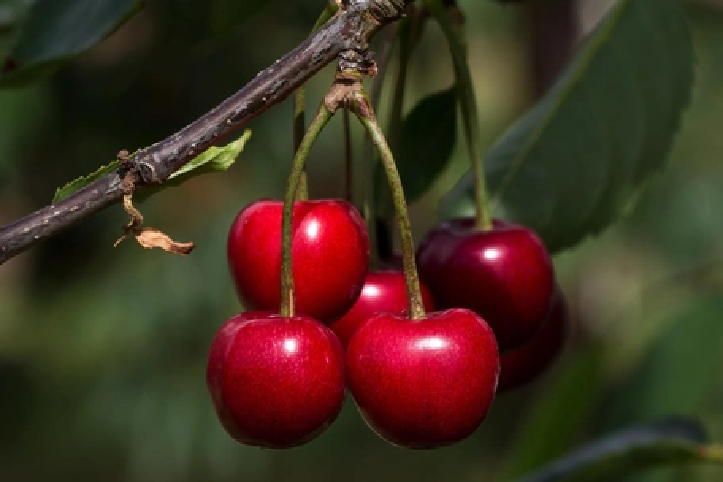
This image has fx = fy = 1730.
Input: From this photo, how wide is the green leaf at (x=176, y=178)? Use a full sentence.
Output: To grasp the green leaf at (x=176, y=178), the gripper must open about 0.8 centimeters.
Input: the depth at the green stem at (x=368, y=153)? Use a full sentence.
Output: The distance between the camera and the green stem at (x=368, y=153) comes out to 29.1 centimeters.
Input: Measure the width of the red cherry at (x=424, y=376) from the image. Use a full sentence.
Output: To grasp the red cherry at (x=424, y=376), the gripper must open about 2.2 centimeters.
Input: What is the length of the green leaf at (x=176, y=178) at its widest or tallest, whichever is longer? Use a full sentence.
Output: In real life, the green leaf at (x=176, y=178) is about 3.1 centimeters long.
